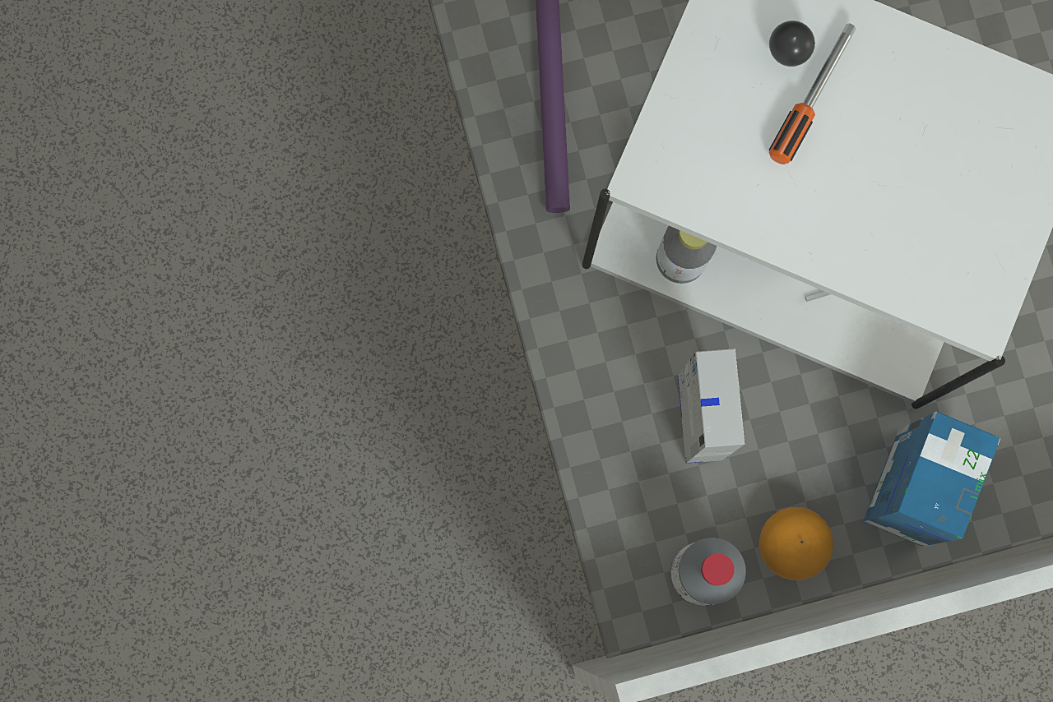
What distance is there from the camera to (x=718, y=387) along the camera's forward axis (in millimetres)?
1740

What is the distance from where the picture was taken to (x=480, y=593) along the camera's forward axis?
8.498ft

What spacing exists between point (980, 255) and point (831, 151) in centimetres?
15.8

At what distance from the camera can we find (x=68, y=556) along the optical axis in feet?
8.49

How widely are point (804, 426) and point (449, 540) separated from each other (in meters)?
0.82

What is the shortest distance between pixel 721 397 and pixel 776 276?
8.95 inches

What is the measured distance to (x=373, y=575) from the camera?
8.500 feet

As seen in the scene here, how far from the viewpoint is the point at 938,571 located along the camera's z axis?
2.34m

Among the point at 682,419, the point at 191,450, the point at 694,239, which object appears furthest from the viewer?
the point at 191,450

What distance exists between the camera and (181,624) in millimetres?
2576

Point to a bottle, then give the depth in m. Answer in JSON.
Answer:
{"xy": [683, 256], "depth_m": 1.811}

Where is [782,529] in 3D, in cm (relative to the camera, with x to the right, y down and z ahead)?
(25.4, 17.7, 183.1)

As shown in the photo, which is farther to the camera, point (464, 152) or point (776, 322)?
point (464, 152)

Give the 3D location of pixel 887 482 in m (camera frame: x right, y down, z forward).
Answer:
(0.360, 0.132, 1.849)

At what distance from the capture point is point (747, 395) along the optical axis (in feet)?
6.28

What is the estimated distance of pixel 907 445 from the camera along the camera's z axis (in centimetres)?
182.3

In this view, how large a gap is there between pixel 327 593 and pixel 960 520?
1.11 metres

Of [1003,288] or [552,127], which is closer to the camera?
[1003,288]

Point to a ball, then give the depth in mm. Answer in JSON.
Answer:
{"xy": [791, 43], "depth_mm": 1598}
